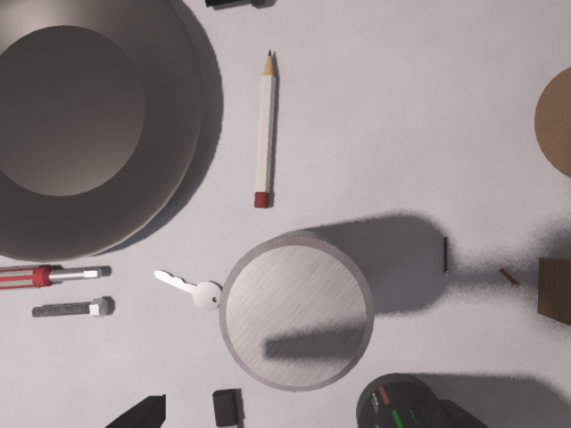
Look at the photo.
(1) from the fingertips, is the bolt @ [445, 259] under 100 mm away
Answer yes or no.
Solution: No.
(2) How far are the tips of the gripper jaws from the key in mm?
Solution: 179 mm.
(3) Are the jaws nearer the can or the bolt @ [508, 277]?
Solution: The can.
